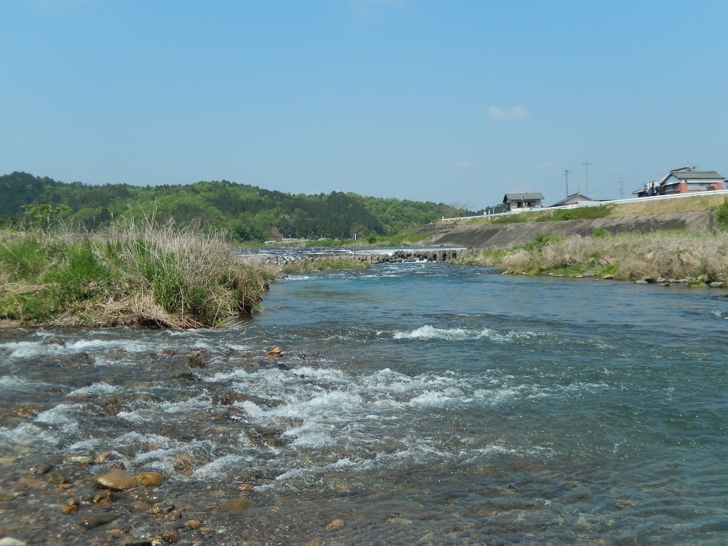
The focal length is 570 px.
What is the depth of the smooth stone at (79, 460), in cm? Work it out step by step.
Edge pixels: (66, 459), (92, 460)
Real span ≈ 23.1 cm
Span in pixels = √((92 − 66)² + (460 − 459)²) = 26 px
Distance = focal length × real span ÷ span in pixels = 570 × 23.1 ÷ 26 = 506.4 cm
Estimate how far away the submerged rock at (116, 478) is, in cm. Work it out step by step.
Edge pixels: (95, 478), (136, 484)
Real span ≈ 32.9 cm
Span in pixels = √((136 − 95)² + (484 − 478)²) = 41 px
Distance = focal length × real span ÷ span in pixels = 570 × 32.9 ÷ 41 = 457.4 cm
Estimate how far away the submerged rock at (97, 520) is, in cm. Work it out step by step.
Edge pixels: (80, 525), (113, 514)
Real span ≈ 24.9 cm
Span in pixels = √((113 − 80)² + (525 − 514)²) = 35 px
Distance = focal length × real span ÷ span in pixels = 570 × 24.9 ÷ 35 = 405.5 cm
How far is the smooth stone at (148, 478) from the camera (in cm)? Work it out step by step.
Edge pixels: (135, 479), (165, 478)
Real span ≈ 23.9 cm
Span in pixels = √((165 − 135)² + (479 − 478)²) = 30 px
Distance = focal length × real span ÷ span in pixels = 570 × 23.9 ÷ 30 = 454.1 cm
